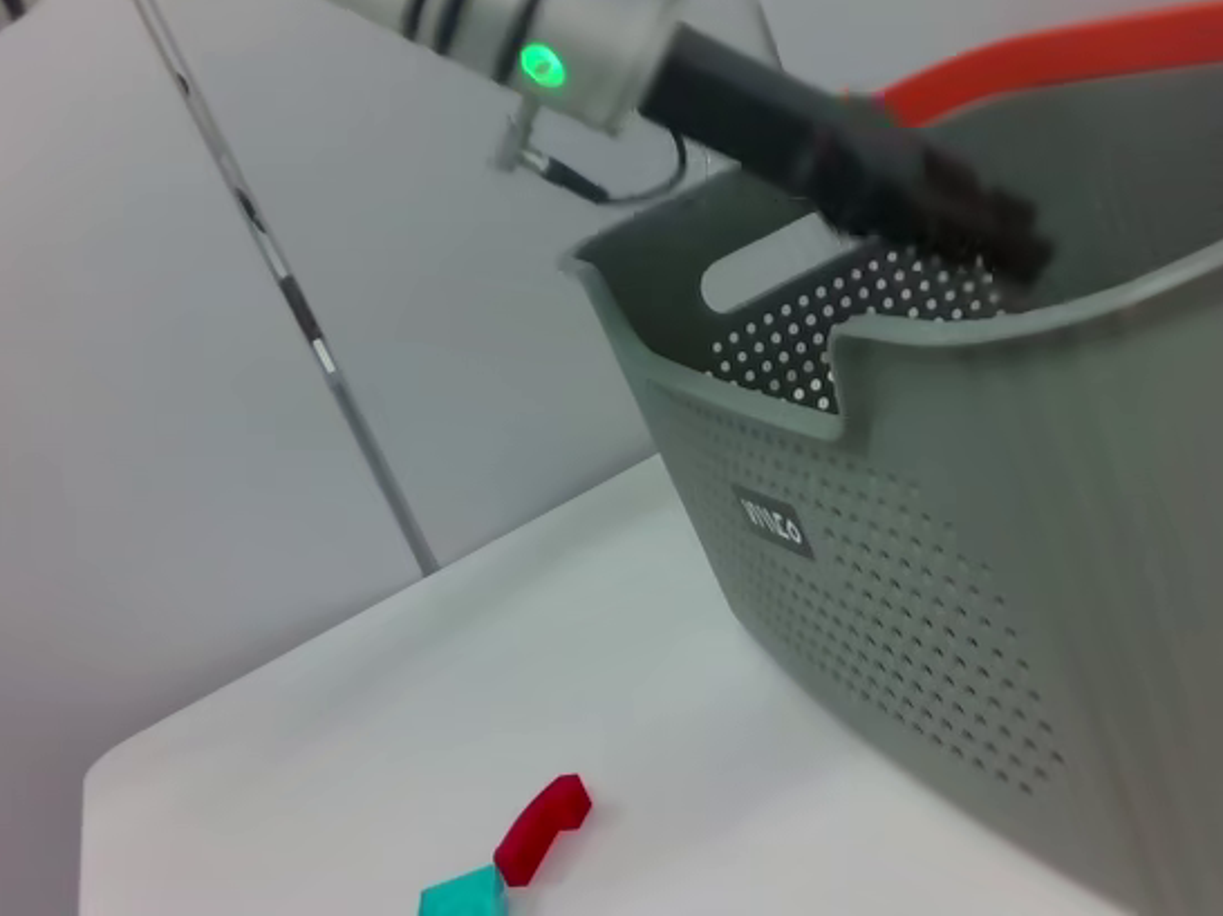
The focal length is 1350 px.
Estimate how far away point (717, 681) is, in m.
0.621
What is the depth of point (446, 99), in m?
0.861
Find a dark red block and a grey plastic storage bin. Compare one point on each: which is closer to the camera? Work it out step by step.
Dark red block: at (558, 809), depth ≈ 55.8 cm
Grey plastic storage bin: at (1002, 540), depth ≈ 35.3 cm
Depths: 35.3 < 55.8
Answer: grey plastic storage bin
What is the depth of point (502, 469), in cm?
91.5
